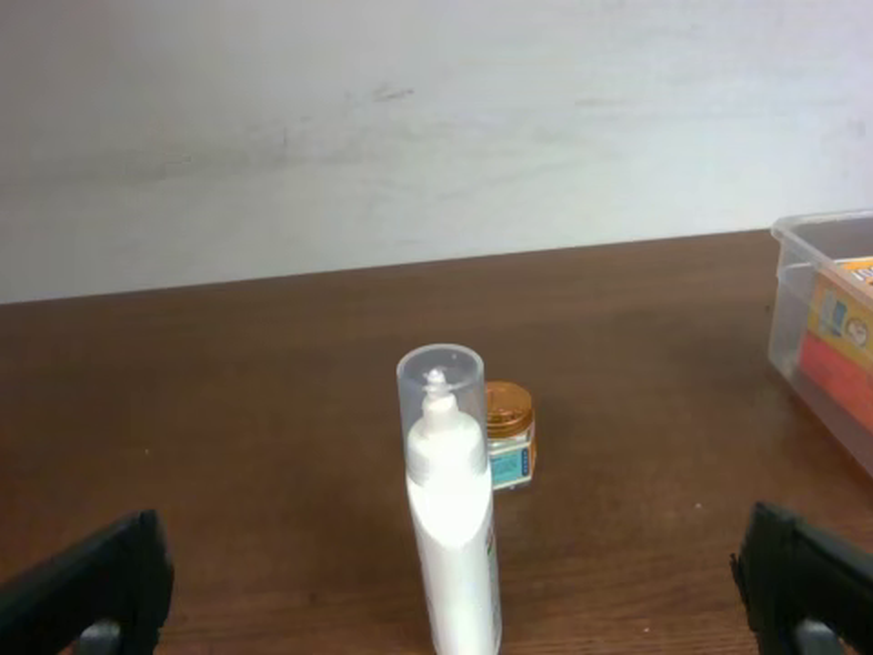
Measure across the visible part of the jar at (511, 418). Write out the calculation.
Physical size ~ 5.9 cm
Endpoints: (510, 382), (514, 485)
Size in pixels = sqrt((514 - 510)**2 + (485 - 382)**2) = 103 px
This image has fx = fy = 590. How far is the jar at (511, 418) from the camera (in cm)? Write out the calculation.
Depth = focal length * physical size / size in pixels = 590 * 5.9 / 103 = 33.8 cm
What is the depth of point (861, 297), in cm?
30.4
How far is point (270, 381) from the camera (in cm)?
45.9
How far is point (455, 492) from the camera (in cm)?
19.4
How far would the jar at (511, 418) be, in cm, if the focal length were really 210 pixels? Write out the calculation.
Depth = focal length * physical size / size in pixels = 210 * 5.9 / 103 = 12.0 cm
